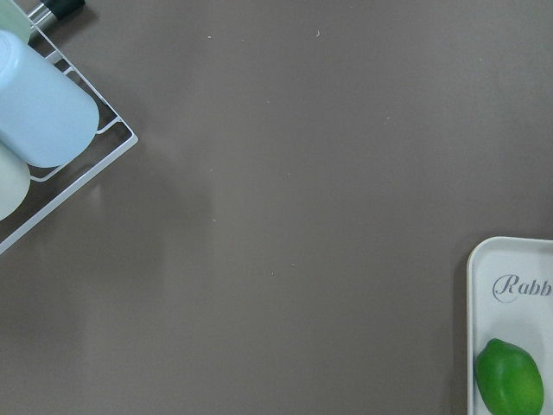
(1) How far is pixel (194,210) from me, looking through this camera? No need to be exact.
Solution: 40 cm
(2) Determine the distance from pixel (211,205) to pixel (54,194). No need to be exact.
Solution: 16 cm
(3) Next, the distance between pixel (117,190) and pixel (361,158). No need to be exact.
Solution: 25 cm
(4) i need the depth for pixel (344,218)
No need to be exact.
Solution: 40 cm
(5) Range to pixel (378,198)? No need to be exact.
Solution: 41 cm
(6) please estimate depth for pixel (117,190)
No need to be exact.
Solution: 41 cm
